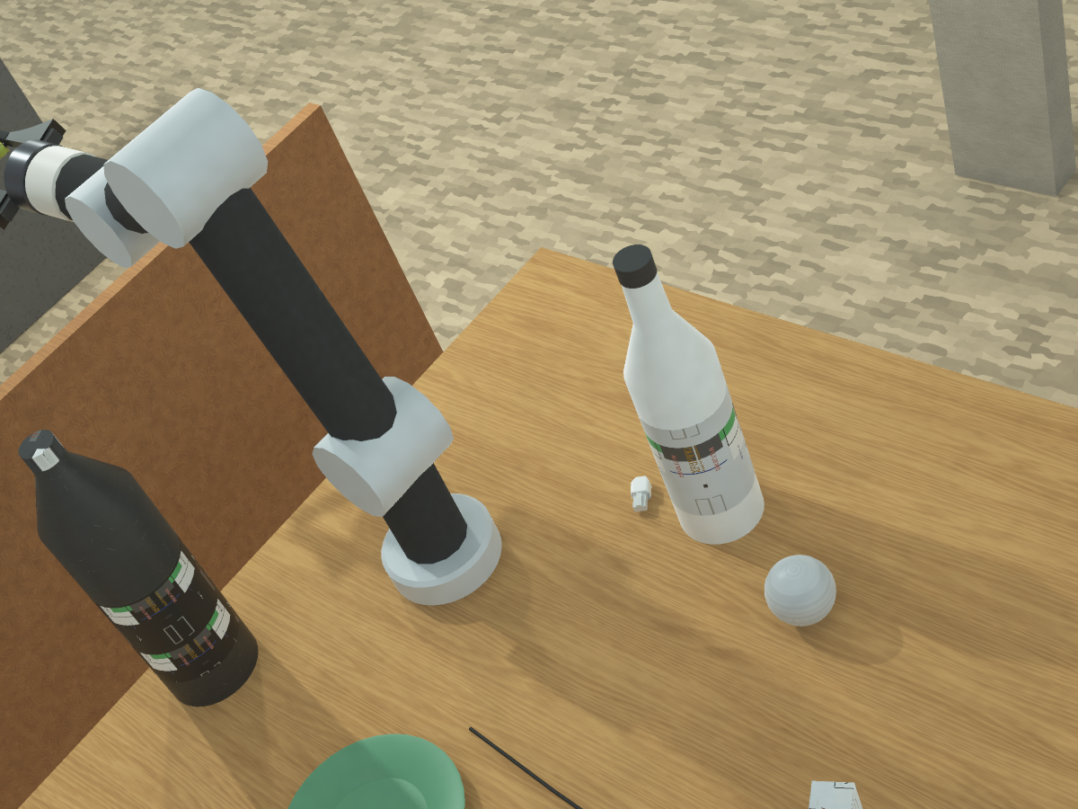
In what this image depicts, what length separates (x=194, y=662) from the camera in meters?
1.334

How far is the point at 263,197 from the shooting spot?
1764mm

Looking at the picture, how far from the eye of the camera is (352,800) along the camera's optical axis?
125.2 cm

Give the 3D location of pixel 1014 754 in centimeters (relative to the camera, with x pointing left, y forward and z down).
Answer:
(-34.3, 110.7, 25.3)

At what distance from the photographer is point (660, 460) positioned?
1.266 metres

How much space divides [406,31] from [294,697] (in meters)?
2.361

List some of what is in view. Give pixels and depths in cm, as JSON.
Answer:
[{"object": "ball", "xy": [799, 590], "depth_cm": 120.0}, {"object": "bottle", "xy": [138, 573], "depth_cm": 125.3}]

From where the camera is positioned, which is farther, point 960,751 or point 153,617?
point 153,617

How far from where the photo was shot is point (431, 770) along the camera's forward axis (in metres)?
1.240

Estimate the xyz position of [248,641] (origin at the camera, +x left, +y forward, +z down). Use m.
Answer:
(0.262, 1.385, 0.214)

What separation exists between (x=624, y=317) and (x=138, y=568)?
0.560m

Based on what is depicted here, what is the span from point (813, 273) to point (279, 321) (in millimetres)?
1472

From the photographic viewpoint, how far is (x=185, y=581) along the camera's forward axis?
1.296m

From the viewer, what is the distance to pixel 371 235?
6.260 ft

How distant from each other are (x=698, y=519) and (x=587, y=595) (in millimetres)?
119

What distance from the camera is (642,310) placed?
1.160 m

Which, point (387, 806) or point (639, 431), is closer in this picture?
point (387, 806)

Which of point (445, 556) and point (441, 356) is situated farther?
point (441, 356)
